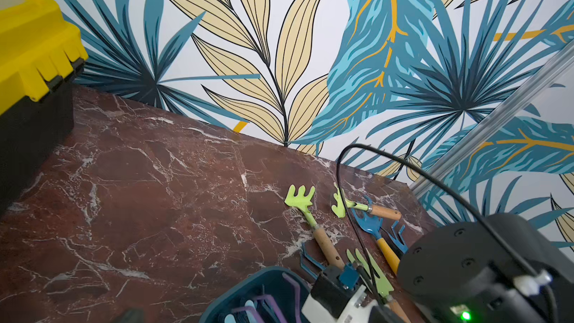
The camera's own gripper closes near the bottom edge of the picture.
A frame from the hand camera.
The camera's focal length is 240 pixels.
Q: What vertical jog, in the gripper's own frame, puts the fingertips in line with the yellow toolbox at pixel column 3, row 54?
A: 8.8 cm up
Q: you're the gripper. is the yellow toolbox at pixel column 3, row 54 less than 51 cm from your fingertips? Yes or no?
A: yes
